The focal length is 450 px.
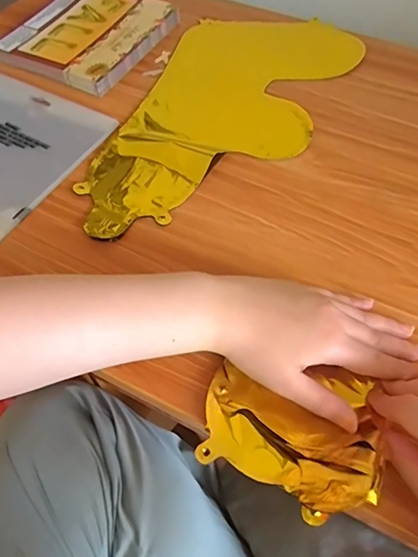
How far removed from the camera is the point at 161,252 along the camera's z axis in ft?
1.363

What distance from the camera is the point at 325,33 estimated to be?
59.0cm

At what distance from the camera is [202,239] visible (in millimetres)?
421

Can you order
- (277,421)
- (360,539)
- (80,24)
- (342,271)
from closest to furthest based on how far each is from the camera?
(277,421) → (342,271) → (360,539) → (80,24)

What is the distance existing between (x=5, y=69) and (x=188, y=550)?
585 millimetres

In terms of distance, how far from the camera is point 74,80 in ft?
1.719

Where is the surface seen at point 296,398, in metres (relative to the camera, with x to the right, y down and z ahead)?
(0.061, 0.084, 0.312)

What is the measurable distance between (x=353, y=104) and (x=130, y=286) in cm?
37.9

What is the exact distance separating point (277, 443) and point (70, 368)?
150 millimetres

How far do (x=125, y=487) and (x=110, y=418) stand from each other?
72 mm

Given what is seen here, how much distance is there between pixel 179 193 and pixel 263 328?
193mm

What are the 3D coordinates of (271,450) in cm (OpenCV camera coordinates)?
(4.2, 11.6, 30.3)

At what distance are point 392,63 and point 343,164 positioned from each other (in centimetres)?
20.3

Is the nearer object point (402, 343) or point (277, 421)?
point (277, 421)

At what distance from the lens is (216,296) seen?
0.316 m

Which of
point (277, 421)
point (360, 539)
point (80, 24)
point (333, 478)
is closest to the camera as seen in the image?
point (333, 478)

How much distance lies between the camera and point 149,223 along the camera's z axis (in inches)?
16.76

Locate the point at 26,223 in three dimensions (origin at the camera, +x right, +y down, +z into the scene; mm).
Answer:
(-173, -52, 425)

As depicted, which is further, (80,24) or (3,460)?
(80,24)

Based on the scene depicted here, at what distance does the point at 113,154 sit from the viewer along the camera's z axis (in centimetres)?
47.6

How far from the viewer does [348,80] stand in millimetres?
554

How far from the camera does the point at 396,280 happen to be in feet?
1.289

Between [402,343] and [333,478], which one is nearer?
[333,478]
